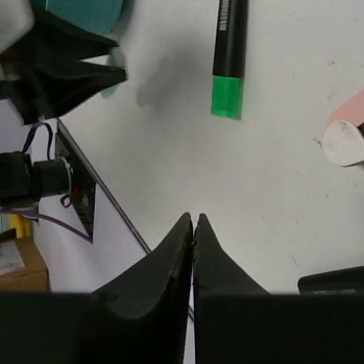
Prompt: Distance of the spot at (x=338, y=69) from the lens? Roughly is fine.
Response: 24 centimetres

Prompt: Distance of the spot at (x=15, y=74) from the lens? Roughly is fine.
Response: 30 centimetres

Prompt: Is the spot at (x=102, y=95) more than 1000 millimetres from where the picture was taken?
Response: No

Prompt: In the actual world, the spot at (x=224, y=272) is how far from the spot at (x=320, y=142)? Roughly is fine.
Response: 20 centimetres

